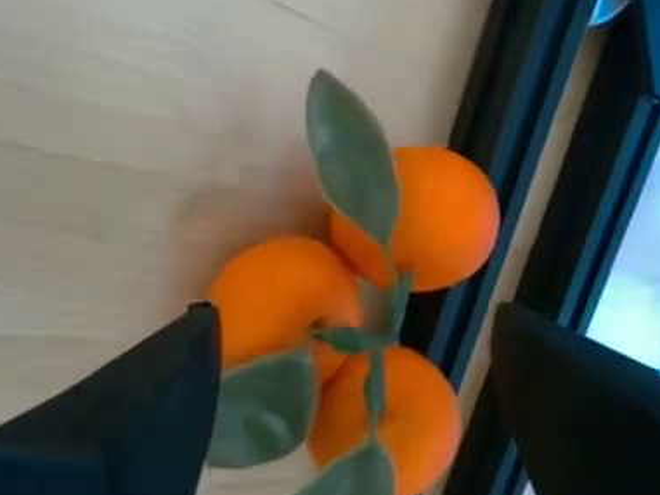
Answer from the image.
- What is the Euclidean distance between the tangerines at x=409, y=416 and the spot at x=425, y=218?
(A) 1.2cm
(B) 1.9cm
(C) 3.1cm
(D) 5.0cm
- (D)
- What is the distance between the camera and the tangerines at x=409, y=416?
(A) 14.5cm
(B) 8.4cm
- (A)
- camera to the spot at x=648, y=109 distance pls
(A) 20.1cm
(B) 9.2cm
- (A)
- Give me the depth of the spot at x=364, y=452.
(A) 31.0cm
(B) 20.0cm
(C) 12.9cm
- (C)
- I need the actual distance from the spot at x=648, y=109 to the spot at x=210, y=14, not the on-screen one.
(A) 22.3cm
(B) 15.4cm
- (B)
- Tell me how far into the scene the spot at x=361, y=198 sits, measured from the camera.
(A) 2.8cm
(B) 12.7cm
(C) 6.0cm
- (B)
